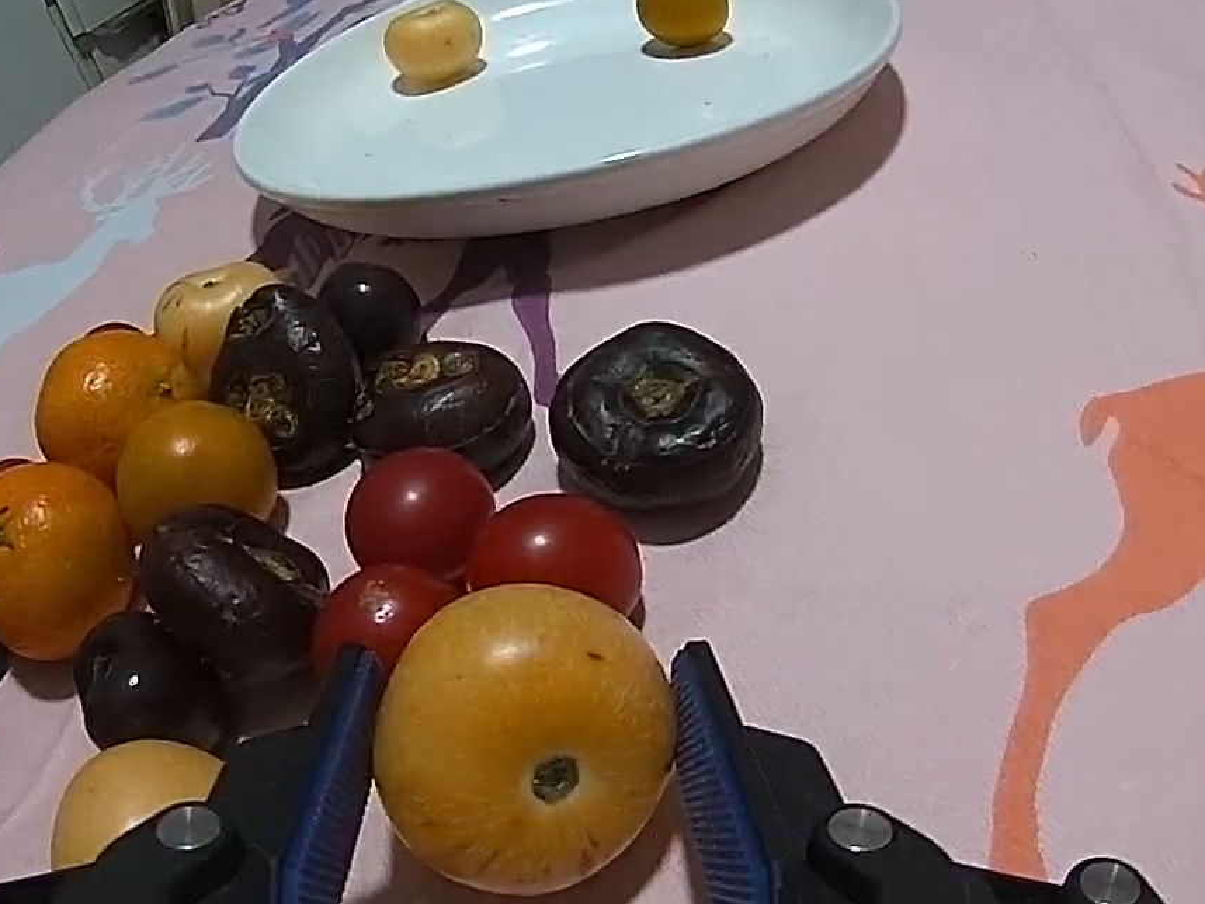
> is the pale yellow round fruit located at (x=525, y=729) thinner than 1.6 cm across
no
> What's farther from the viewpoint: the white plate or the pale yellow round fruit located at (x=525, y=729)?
the white plate
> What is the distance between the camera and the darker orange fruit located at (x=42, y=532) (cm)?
about 16.7 cm
